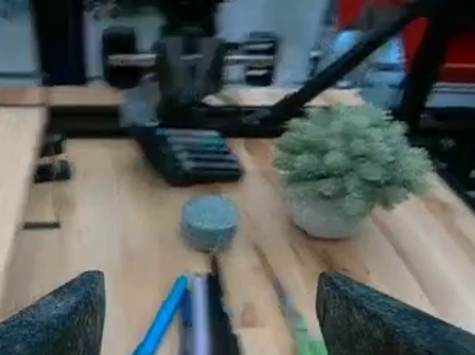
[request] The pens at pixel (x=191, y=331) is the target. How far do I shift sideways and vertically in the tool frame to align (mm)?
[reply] 6 millimetres right, 192 millimetres down
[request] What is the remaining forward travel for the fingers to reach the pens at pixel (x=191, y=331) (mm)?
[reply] 268 millimetres
